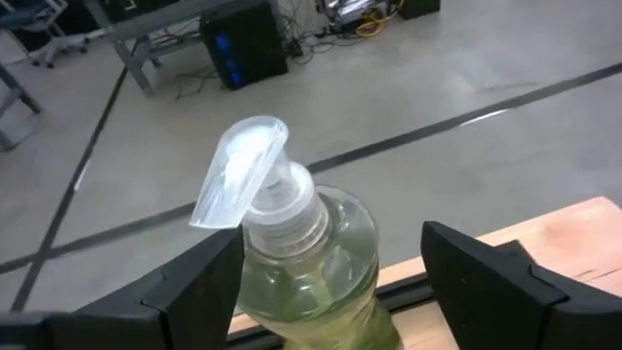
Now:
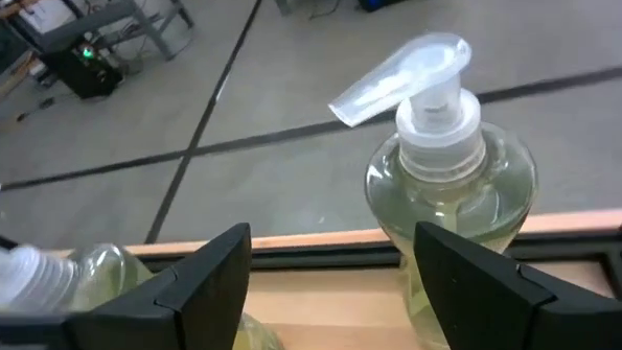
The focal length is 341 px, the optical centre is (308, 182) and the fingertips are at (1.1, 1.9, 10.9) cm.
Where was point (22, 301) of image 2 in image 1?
out of view
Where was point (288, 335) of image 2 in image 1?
out of view
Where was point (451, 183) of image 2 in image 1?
[304, 253]
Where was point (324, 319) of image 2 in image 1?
out of view
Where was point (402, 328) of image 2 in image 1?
out of view
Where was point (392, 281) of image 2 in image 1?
out of view
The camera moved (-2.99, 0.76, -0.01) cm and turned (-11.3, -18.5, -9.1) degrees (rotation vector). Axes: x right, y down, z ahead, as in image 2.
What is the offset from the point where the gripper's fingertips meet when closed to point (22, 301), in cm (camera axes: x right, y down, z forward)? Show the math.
Same point in image 1: out of view, so can't triangulate
Depth by eye ≈ 13.9 cm
Right of the camera ≈ -11.9 cm
Down from the camera ≈ 4.9 cm
From the fingertips = (right, down, depth) - fingertips = (-11.9, 4.9, 13.9) - (1.1, 1.9, 10.9) = (-13.0, 3.0, 3.0) cm
Between the fingers? no
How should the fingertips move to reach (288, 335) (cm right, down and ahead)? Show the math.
Same point in image 1: out of view, so can't triangulate
Depth by eye ≈ 31.0 cm
Right of the camera ≈ -1.9 cm
Down from the camera ≈ 14.1 cm
From the fingertips = (right, down, depth) - fingertips = (-1.9, 14.1, 31.0) - (1.1, 1.9, 10.9) = (-3.0, 12.2, 20.1) cm
Between the fingers? no
